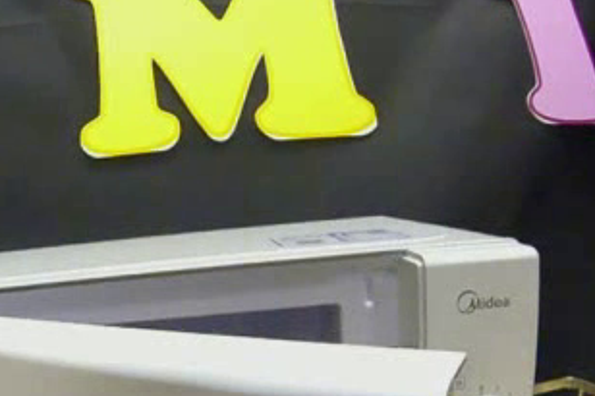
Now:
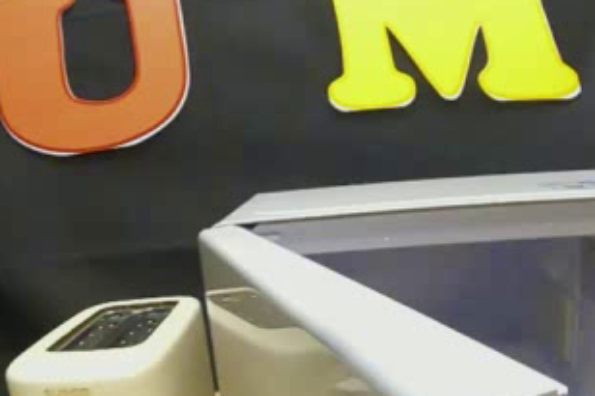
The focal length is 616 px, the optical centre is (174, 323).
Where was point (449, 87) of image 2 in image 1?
[219, 127]
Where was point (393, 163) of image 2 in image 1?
[148, 214]
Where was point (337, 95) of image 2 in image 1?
[90, 139]
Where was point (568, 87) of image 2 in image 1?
[363, 122]
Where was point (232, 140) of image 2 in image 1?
out of view
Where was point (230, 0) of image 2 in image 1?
out of view
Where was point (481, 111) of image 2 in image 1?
[258, 151]
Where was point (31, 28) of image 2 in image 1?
out of view
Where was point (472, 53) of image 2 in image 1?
[250, 86]
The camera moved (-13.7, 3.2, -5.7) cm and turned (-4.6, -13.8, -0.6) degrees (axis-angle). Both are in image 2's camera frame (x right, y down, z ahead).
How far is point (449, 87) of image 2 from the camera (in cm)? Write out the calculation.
Same point in image 1: (219, 127)
Lens distortion: too large to triangulate
Depth by eye ~ 66.8 cm
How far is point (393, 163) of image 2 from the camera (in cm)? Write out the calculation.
Same point in image 1: (148, 214)
Lens distortion: too large to triangulate
Depth by eye ~ 70.5 cm
